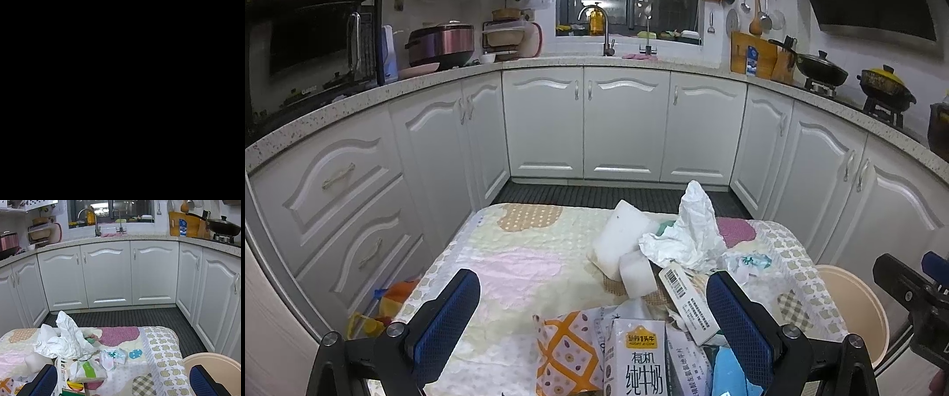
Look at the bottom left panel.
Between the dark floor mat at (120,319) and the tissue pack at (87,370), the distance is 122 cm.
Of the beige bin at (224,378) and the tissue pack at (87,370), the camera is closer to the tissue pack.
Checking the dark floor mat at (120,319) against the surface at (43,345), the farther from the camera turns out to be the dark floor mat at (120,319).
